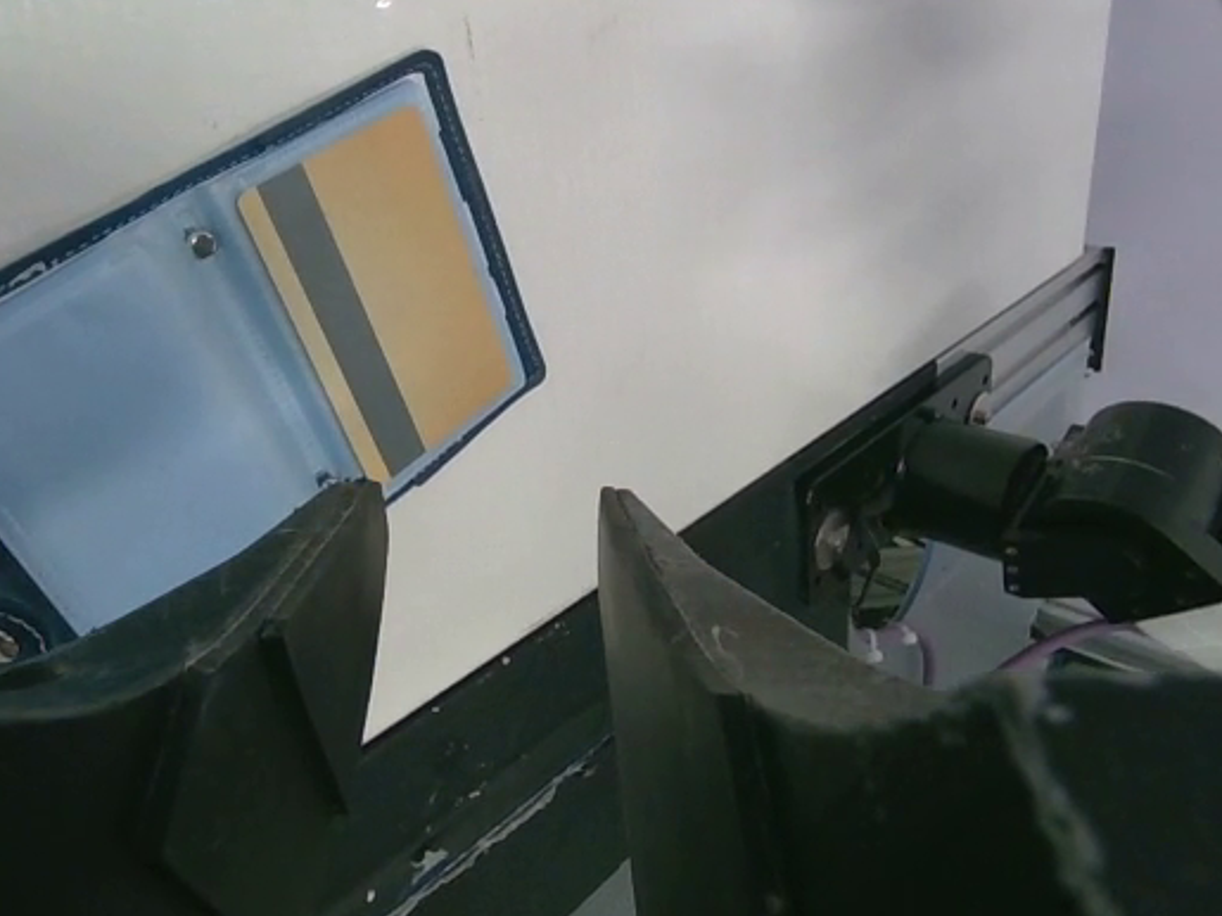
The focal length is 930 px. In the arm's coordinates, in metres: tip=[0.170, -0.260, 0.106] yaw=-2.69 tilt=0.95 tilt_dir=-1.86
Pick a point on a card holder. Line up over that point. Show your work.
Card holder: at (293, 321)
Where the gripper would land: (230, 392)
Gap right in the picture: about 0.017 m
Gap up in the picture: about 0.014 m
Picture right, in the arm's axes = (cos(yaw), sin(yaw)) = (cos(-2.69), sin(-2.69)) = (-0.900, -0.436)
Picture up, in the arm's axes = (-sin(yaw), cos(yaw)) = (0.436, -0.900)
Move = gap right * picture right + gap up * picture up = 0.017 * (-0.900, -0.436) + 0.014 * (0.436, -0.900) = (-0.009, -0.020) m
Target = tip + move = (0.170, -0.260) + (-0.009, -0.020) = (0.161, -0.280) m
Length of the move = sqrt((-0.009)^2 + (-0.020)^2) = 0.022 m
Lined up to begin with (within 0.02 m)? 0.022 >= 0.02, so no
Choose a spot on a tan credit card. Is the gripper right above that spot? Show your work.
Tan credit card: at (359, 231)
Where the gripper would land: (230, 392)
Gap right in the picture: about 0.036 m
Gap up in the picture: about 0.035 m
Picture right, in the arm's axes = (cos(yaw), sin(yaw)) = (cos(-2.69), sin(-2.69)) = (-0.900, -0.436)
Picture up, in the arm's axes = (-sin(yaw), cos(yaw)) = (0.436, -0.900)
Move = gap right * picture right + gap up * picture up = 0.036 * (-0.900, -0.436) + 0.035 * (0.436, -0.900) = (-0.017, -0.047) m
Target = tip + move = (0.170, -0.260) + (-0.017, -0.047) = (0.153, -0.307) m
Length of the move = sqrt((-0.017)^2 + (-0.047)^2) = 0.050 m
Lined up (within 0.02 m)? 0.050 >= 0.02, so no
